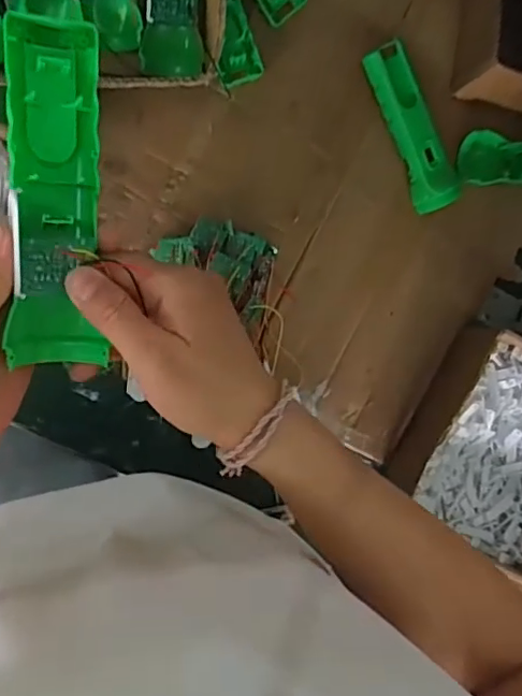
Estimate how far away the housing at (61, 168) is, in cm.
28.5
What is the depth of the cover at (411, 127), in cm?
59.2
